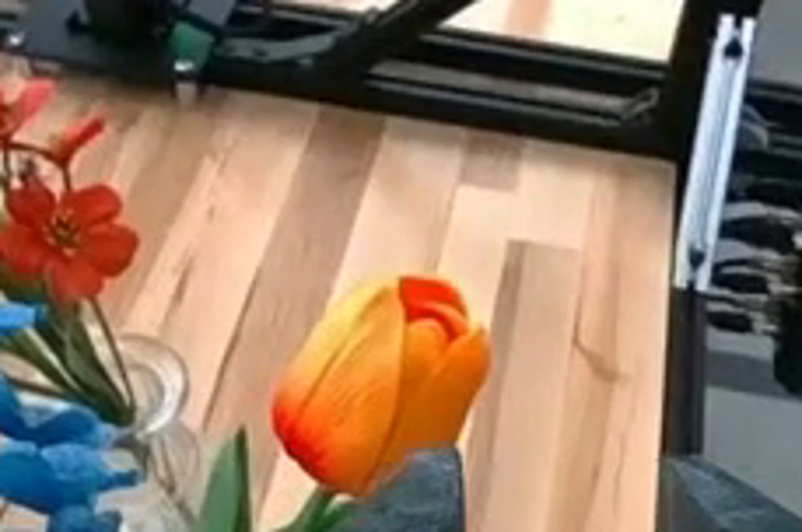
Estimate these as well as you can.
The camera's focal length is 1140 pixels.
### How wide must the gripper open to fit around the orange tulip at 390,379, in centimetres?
4 cm

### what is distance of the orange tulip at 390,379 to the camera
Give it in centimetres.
20 cm

